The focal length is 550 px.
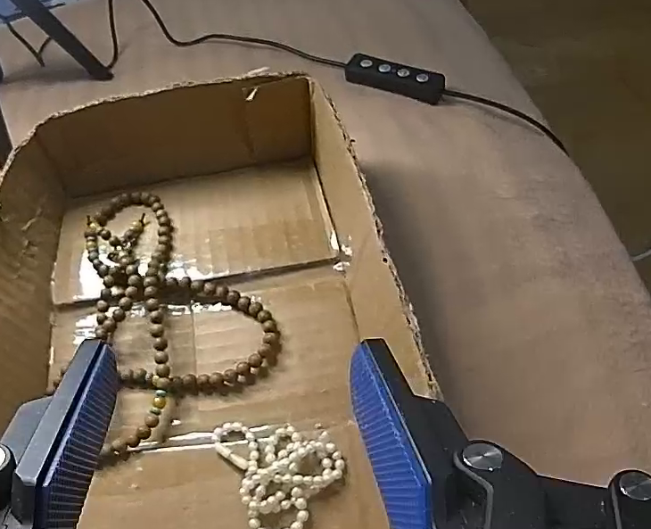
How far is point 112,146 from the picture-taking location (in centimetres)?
29.1

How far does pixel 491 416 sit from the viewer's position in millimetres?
239

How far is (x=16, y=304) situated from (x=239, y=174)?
0.146 m

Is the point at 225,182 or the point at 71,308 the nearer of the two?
the point at 71,308

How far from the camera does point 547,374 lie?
0.250 meters

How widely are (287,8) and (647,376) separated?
39.3cm

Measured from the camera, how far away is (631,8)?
41.33 inches

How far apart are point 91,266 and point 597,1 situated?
1261 millimetres

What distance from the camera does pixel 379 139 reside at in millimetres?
339

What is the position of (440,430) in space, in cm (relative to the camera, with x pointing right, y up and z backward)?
(2.1, -2.9, -9.3)

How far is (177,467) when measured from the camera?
22.1cm

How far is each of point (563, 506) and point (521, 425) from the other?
172mm

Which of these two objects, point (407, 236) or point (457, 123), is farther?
point (457, 123)

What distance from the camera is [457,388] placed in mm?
248

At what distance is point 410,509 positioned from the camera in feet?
0.271

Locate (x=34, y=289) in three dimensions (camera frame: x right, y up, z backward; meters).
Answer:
(-0.149, -0.016, -0.256)

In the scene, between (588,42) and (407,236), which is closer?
(407,236)

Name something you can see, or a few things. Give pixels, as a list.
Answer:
- white pearl necklace (284, 473)
